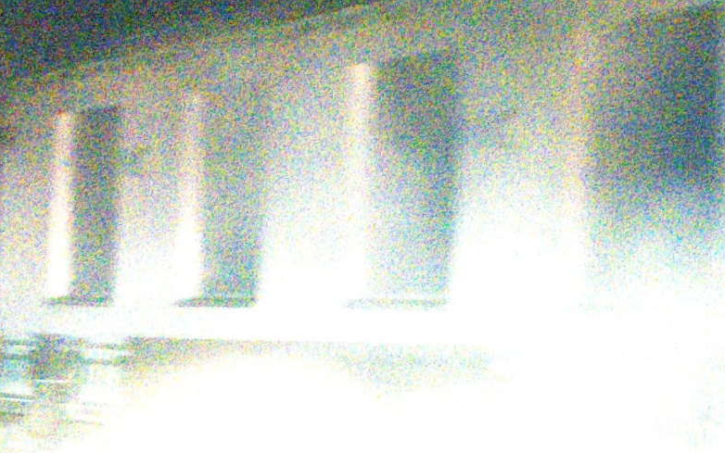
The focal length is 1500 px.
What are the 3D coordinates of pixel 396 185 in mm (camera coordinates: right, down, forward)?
(264, -306, 11904)

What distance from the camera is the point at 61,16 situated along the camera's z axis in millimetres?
29414

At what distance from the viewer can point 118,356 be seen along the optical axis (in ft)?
47.1

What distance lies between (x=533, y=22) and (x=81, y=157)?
6470 mm

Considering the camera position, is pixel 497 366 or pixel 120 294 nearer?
pixel 497 366

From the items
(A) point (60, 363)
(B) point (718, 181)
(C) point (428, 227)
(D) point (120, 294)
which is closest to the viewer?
(B) point (718, 181)

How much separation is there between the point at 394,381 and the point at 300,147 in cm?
335

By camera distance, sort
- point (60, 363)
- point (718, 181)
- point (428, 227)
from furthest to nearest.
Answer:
point (60, 363) → point (428, 227) → point (718, 181)

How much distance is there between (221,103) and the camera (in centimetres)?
1374

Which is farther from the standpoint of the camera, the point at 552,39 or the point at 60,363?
the point at 60,363

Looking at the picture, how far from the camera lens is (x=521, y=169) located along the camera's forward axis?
10580 millimetres

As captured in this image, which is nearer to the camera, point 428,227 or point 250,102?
point 428,227

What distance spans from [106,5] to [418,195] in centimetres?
2412

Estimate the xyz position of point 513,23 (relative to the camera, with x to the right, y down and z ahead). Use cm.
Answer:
(107, -138, 1078)

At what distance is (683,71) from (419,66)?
97.6 inches

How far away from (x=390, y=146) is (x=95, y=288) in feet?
14.9

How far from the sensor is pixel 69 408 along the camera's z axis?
12738mm

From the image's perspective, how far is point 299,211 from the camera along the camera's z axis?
40.7ft

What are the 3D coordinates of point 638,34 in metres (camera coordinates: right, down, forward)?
(1.86, -1.23, 10.17)

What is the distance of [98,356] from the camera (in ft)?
47.7

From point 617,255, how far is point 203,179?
4834 millimetres

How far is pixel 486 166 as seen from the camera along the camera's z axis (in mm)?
10856

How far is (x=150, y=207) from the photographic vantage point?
14.1m
